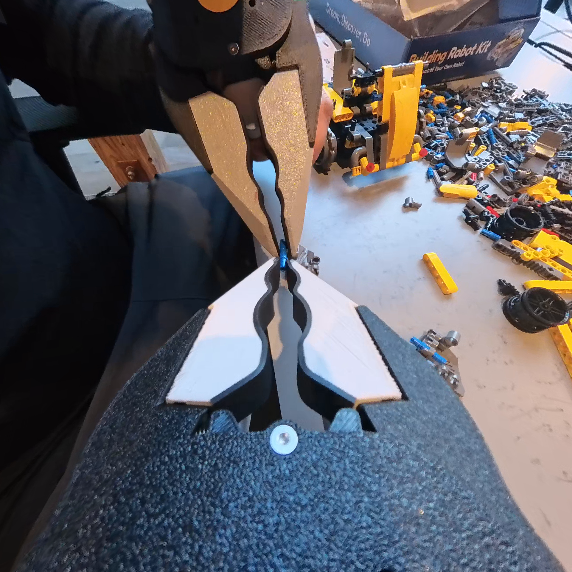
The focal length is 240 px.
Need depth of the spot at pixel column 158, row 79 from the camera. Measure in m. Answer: 0.132 meters
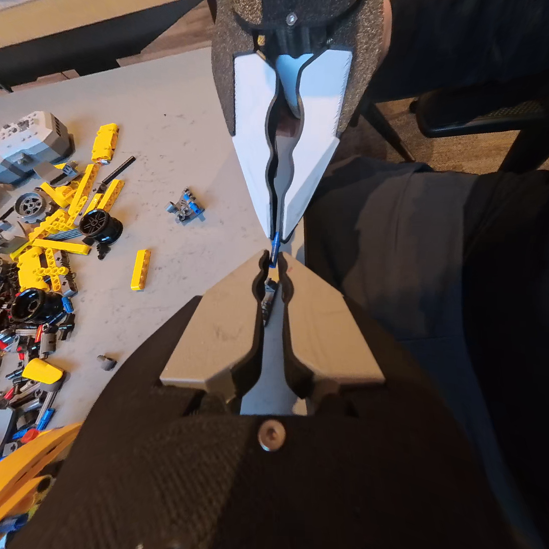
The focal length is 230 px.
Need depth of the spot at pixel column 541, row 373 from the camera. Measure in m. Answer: 0.154 meters
